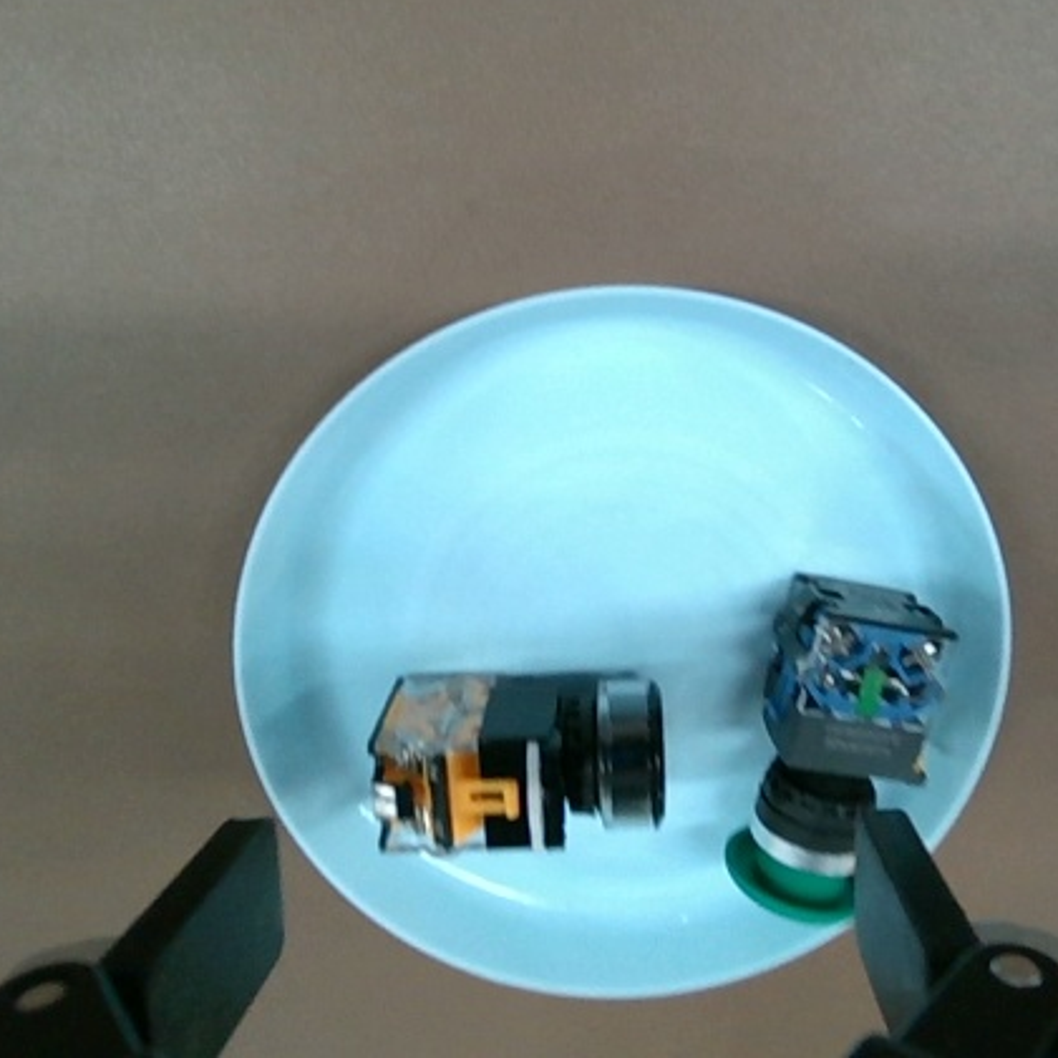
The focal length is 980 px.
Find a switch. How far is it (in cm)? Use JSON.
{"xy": [515, 764], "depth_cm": 21.9}
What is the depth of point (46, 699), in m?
0.248
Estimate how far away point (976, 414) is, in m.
0.241
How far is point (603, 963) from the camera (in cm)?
25.9
